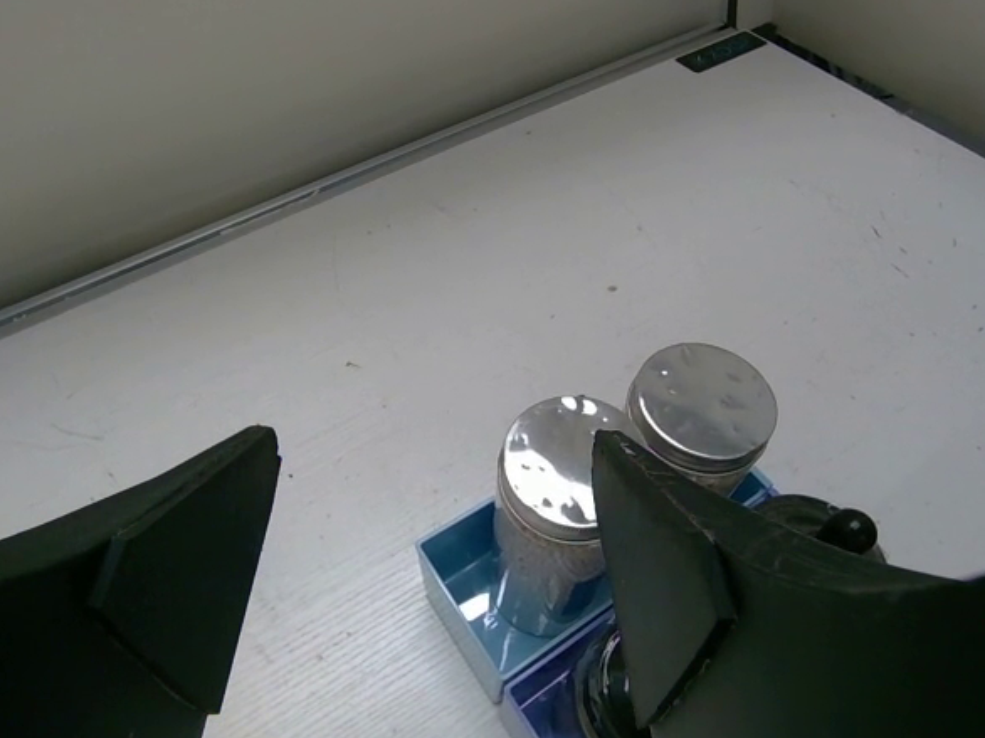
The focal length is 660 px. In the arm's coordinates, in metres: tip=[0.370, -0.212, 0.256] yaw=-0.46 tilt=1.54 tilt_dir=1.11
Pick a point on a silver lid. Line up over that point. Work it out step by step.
Silver lid: at (700, 404)
Where the gripper would land: (443, 687)
Error right in the image: about 0.104 m
Error up in the image: about 0.073 m
Image right, in the arm's axes = (cos(yaw), sin(yaw)) = (cos(-0.46), sin(-0.46)) = (0.896, -0.444)
Image up, in the arm's axes = (-sin(yaw), cos(yaw)) = (0.444, 0.896)
Move = error right * image right + error up * image up = 0.104 * (0.896, -0.444) + 0.073 * (0.444, 0.896) = (0.126, 0.019) m
Goal = tip + move = (0.370, -0.212) + (0.126, 0.019) = (0.496, -0.193) m
Distance to move = sqrt(0.126^2 + 0.019^2) = 0.127 m
Lined up already (within 0.02 m)? 0.127 >= 0.02, so no
